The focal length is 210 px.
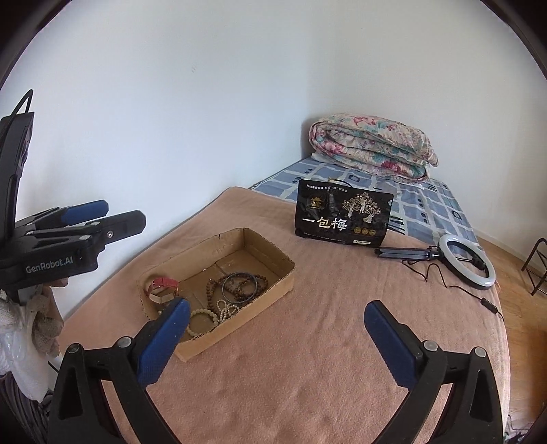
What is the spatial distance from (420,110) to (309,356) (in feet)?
5.326

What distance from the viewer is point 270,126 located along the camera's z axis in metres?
0.815

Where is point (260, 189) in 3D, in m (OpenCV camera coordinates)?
(-0.056, -0.185, 0.804)

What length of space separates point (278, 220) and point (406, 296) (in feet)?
1.304

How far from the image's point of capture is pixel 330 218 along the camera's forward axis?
1.645ft

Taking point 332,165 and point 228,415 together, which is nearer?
point 228,415

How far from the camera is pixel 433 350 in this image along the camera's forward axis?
5.9 cm

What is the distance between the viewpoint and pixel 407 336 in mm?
72

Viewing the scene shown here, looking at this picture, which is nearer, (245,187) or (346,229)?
(346,229)

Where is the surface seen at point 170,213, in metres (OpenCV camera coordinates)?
(-0.293, -0.066, 0.537)

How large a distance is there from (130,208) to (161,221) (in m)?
0.108

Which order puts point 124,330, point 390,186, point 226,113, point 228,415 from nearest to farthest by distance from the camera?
point 228,415
point 124,330
point 226,113
point 390,186

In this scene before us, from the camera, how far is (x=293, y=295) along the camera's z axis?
39.0 centimetres

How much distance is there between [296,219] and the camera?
1.695 ft

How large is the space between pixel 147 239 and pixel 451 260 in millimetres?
839

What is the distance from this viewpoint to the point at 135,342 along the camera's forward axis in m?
0.065

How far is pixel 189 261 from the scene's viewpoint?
15.72 inches

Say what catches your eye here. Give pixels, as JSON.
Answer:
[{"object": "tray", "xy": [274, 283]}]
